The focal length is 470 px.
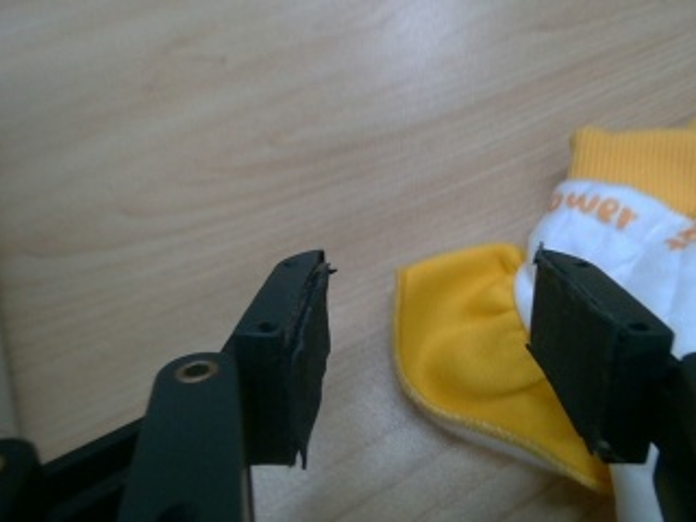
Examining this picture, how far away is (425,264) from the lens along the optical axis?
126 mm

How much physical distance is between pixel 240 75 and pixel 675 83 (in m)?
0.164

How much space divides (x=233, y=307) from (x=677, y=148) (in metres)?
0.133

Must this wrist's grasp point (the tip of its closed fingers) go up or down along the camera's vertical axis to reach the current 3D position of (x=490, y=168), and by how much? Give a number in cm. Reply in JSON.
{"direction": "up", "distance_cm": 3.8}

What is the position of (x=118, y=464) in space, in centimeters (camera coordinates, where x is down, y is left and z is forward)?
(2.6, 2.9, 6.3)

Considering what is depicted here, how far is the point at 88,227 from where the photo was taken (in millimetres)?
157

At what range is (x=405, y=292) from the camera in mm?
124

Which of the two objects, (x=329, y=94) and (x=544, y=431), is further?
(x=329, y=94)

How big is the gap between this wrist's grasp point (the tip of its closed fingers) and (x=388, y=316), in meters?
0.024

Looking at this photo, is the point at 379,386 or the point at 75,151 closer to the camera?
the point at 379,386

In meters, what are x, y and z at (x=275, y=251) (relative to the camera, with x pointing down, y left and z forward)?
(-0.003, 0.022, 0.147)

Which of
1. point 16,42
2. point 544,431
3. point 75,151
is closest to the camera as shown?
point 544,431

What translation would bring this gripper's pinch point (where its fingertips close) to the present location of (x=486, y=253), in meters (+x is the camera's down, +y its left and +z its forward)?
(-0.009, -0.017, 0.006)

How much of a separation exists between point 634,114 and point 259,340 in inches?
6.30

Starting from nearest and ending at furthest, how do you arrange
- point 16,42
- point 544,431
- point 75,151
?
point 544,431, point 75,151, point 16,42

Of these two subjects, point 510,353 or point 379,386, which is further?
point 379,386

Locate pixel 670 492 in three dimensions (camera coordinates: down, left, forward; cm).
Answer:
(3.2, -4.5, 6.2)

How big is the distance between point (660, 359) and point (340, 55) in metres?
0.161

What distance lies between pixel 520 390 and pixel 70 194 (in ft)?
0.503

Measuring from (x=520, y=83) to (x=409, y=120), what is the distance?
4.5 centimetres

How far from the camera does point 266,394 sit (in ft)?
0.231

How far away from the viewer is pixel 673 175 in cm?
12.4

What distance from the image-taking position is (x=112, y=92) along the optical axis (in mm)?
186

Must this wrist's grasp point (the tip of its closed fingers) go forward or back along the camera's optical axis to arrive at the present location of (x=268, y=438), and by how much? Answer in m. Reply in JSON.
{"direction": "back", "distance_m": 0.041}

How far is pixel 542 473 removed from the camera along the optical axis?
111 millimetres

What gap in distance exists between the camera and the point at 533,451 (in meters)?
0.093

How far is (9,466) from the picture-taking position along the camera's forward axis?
55mm
